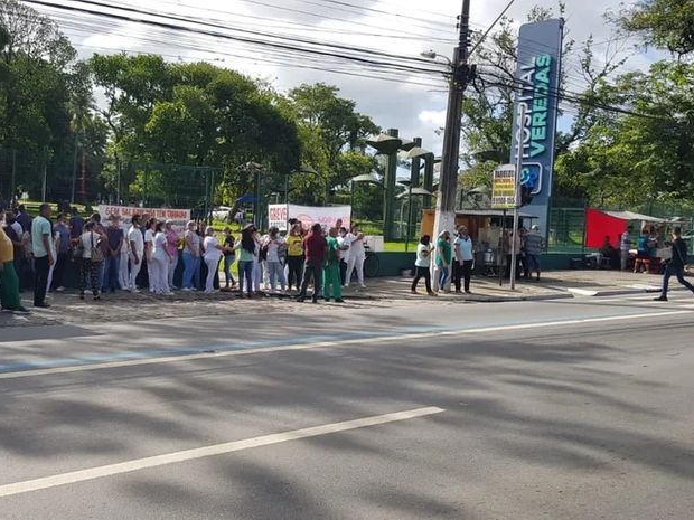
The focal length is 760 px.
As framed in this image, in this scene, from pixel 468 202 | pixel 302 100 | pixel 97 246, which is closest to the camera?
pixel 97 246

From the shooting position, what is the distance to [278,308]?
15.4 m

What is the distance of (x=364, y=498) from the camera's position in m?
4.79

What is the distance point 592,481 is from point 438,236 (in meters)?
14.3

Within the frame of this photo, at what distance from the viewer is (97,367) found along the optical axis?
8442mm

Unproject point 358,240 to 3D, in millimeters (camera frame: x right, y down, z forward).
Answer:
(304, -492, 19513)

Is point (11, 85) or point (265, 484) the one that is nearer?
point (265, 484)

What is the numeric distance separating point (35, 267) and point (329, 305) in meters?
5.84

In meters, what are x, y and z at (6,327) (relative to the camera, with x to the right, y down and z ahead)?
(-5.08, 1.00, 11.33)

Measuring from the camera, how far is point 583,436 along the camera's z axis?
6397mm

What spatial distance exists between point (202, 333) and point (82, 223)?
6364 millimetres

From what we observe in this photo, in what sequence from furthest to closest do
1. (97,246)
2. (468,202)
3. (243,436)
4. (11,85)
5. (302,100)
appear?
(302,100), (11,85), (468,202), (97,246), (243,436)

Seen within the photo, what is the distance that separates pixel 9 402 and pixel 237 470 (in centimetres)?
279

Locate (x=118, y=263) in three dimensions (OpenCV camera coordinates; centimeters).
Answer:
(-480, 7, 1591)

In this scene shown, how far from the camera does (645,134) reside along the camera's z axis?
37.7 metres

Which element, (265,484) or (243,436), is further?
(243,436)

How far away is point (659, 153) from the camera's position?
37711 mm

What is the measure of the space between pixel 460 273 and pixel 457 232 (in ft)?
6.18

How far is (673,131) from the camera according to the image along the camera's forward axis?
123ft

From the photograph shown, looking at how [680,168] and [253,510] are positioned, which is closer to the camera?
[253,510]

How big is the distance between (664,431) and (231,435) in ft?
12.5

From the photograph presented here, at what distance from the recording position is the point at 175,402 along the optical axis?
6.99 m

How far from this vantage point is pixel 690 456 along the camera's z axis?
5986 mm
